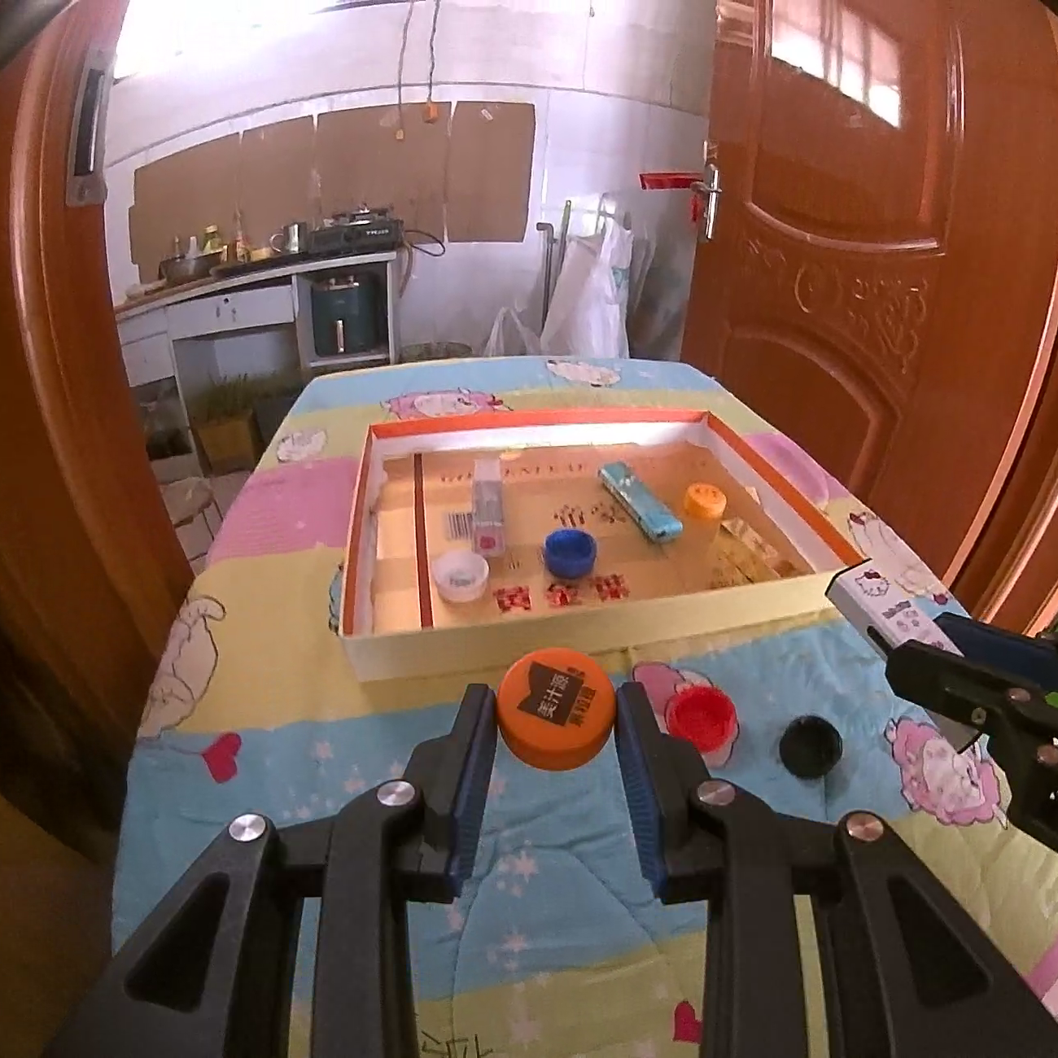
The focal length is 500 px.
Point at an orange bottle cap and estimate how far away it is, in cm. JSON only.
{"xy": [555, 710], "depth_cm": 11.6}
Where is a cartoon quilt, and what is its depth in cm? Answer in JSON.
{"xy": [555, 953], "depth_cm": 13.7}
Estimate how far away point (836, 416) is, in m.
0.694
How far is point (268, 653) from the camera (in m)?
0.225
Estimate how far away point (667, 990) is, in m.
0.126
